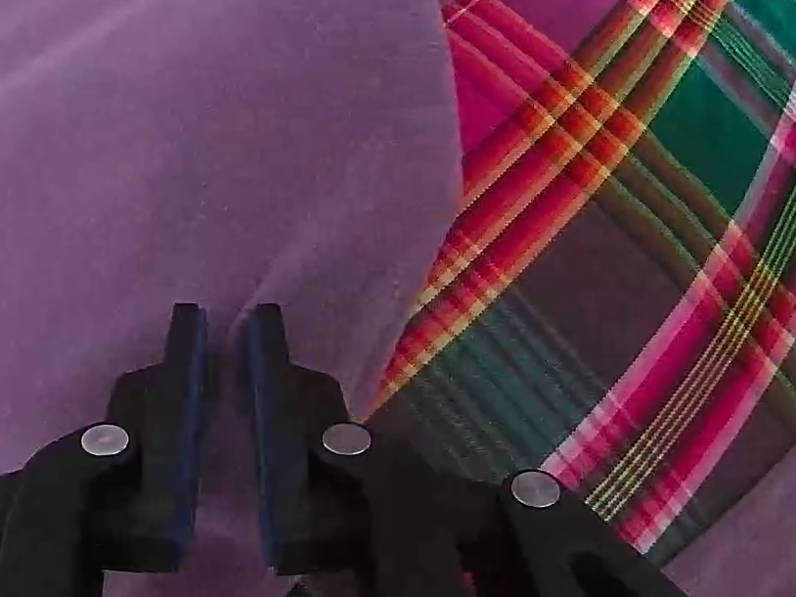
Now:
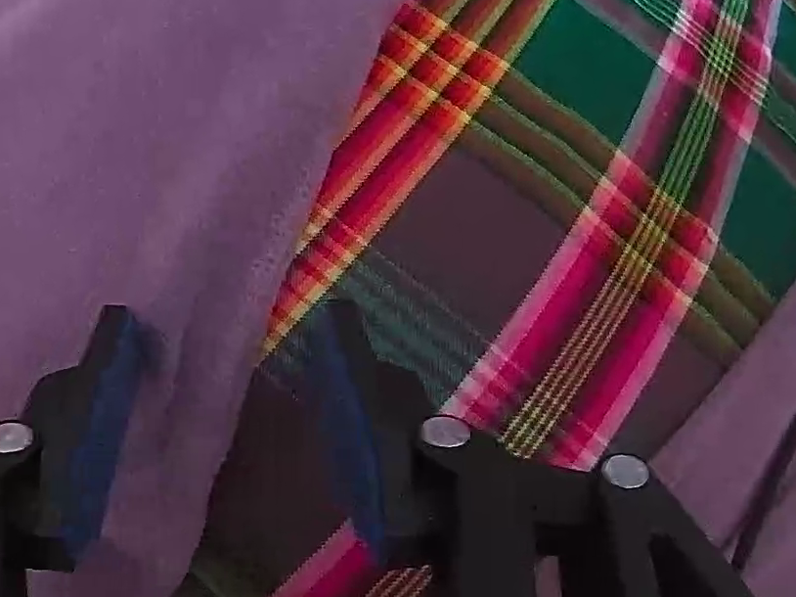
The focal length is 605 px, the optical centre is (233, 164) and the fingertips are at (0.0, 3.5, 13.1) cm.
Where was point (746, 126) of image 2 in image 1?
out of view
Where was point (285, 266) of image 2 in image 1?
[425, 295]
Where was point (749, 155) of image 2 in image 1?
out of view
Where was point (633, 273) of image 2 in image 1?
[732, 338]
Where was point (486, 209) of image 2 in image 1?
[616, 263]
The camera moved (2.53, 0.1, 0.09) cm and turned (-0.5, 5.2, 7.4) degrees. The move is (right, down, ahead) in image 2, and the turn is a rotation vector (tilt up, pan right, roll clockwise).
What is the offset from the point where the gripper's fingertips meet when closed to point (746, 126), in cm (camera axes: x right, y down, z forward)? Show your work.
Same point in image 1: out of view, so can't triangulate
Depth ≈ 13.0 cm
Right of the camera ≈ 15.1 cm
Down from the camera ≈ -1.1 cm
Offset = (right, down, depth) − fingertips = (15.1, -1.1, 13.0) − (0.0, 3.5, 13.1) = (15.1, -4.6, -0.1) cm
Between the fingers? no
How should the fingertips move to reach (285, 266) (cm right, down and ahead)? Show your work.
Same point in image 1: (425, 295)
Lens distortion: too large to triangulate
Depth ≈ 13.2 cm
Right of the camera = (x − centre x) × depth ÷ focal length = (285 − 233) × 13.2 ÷ 605 = 1.1 cm
Down from the camera = (y − centre y) × depth ÷ focal length = (266 − 164) × 13.2 ÷ 605 = 2.2 cm
Offset = (right, down, depth) − fingertips = (1.1, 2.2, 13.2) − (0.0, 3.5, 13.1) = (1.1, -1.3, 0.1) cm
Between the fingers? maybe
